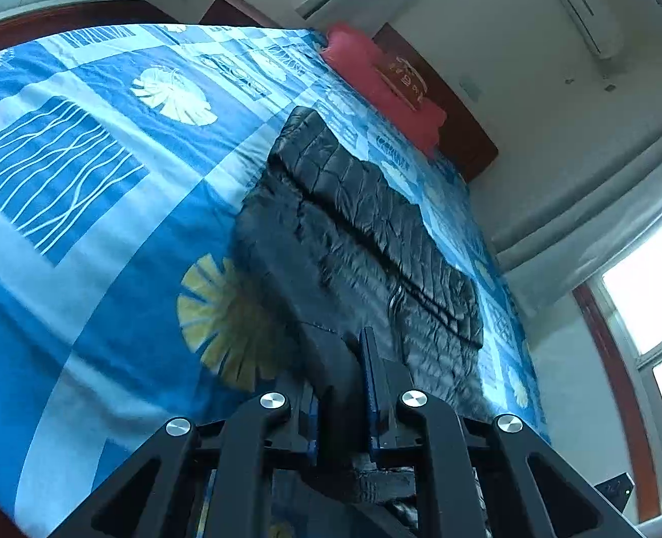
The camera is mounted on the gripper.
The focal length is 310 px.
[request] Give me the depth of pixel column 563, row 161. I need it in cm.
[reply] 123.9
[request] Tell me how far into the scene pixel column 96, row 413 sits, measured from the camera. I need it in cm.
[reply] 13.5
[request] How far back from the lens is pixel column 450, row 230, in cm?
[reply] 104.1
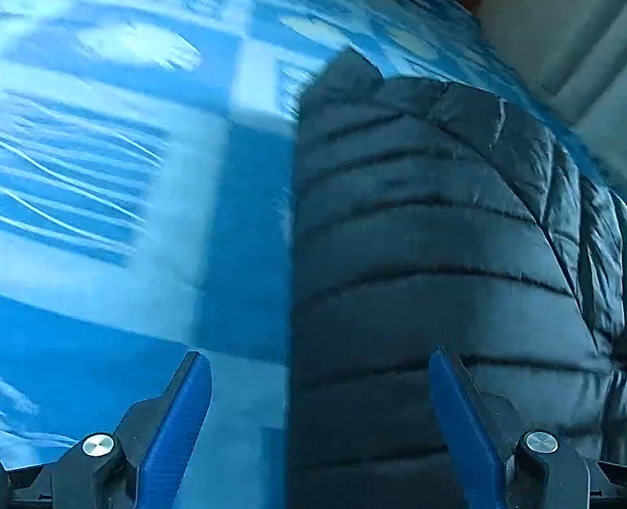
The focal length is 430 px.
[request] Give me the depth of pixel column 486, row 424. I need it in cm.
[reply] 7.9
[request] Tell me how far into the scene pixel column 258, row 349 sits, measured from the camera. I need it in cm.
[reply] 24.6
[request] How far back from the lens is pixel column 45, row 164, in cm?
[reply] 25.7
